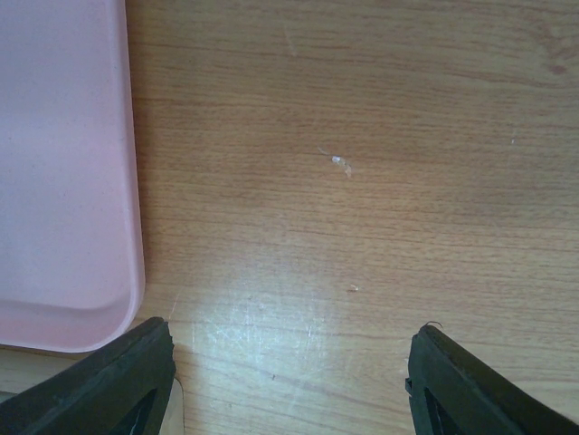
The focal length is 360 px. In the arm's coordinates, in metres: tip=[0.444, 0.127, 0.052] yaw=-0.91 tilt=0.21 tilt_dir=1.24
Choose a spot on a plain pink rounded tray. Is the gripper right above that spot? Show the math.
Plain pink rounded tray: pixel (73, 280)
Spot straight below the gripper: (306, 279)
Error right in the picture ≈ -0.096 m
Error up in the picture ≈ -0.006 m
Picture right, in the arm's axes = (cos(yaw), sin(yaw)) = (cos(-0.91), sin(-0.91)) = (0.614, -0.790)
Picture up, in the arm's axes = (-sin(yaw), cos(yaw)) = (0.790, 0.614)
Move = error right * picture right + error up * picture up = -0.096 * (0.614, -0.790) + (-0.006) * (0.790, 0.614) = (-0.064, 0.072) m
Target = tip + move = (0.444, 0.127) + (-0.064, 0.072) = (0.380, 0.199) m
Length of the move = sqrt((-0.064)^2 + 0.072^2) = 0.096 m
Lined up (within 0.02 m)? 0.096 >= 0.02, so no
